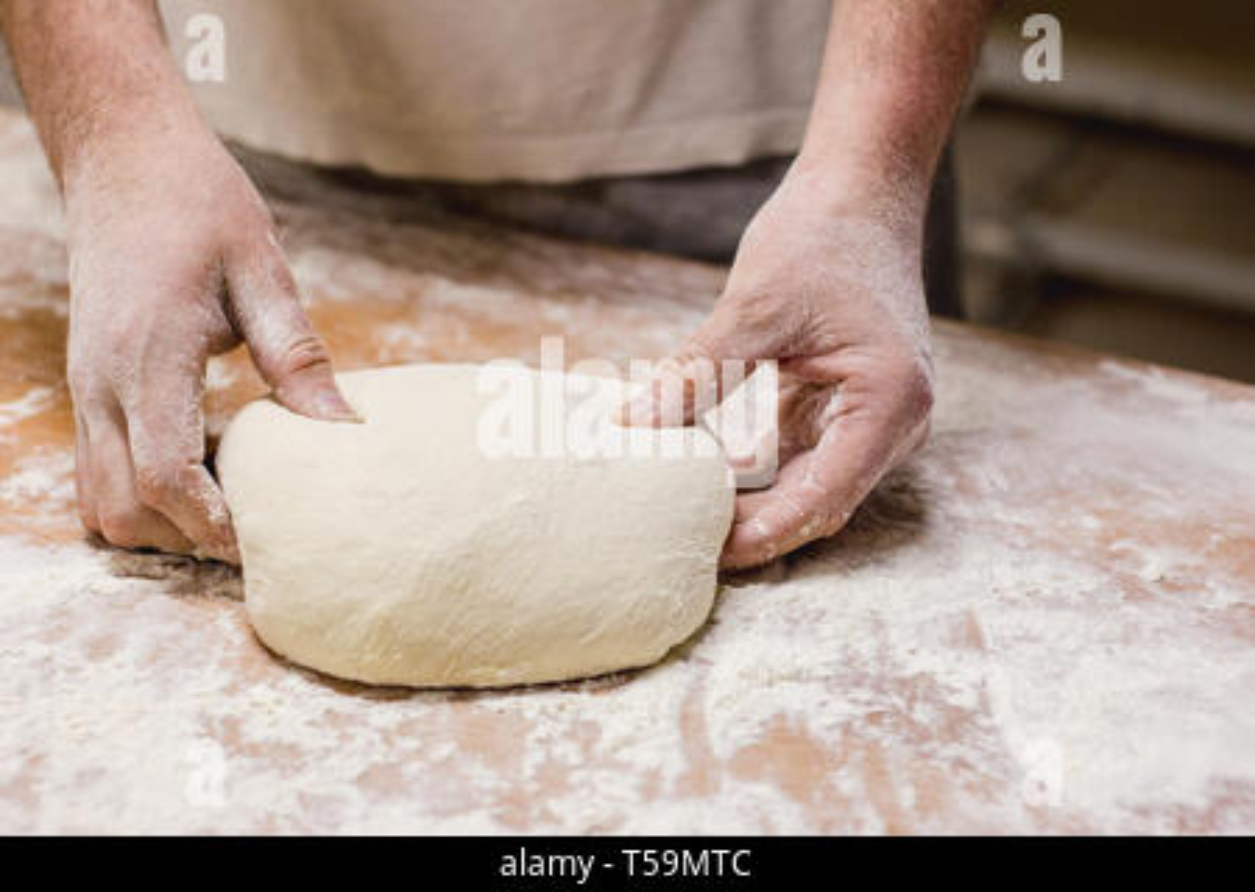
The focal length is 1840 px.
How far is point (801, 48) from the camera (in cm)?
106.5
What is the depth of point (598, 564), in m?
0.78
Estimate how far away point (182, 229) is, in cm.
79.7
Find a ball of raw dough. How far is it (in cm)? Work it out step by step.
Position in the image: (475, 528)
Endpoints: (235, 522), (726, 533)
Span in the image = sqrt((726 - 235)^2 + (533 - 522)^2) = 491 px
True span: about 20.5 cm
Depth = focal length * true span / span in the image = 1840 * 20.5 / 491 = 76.8 cm
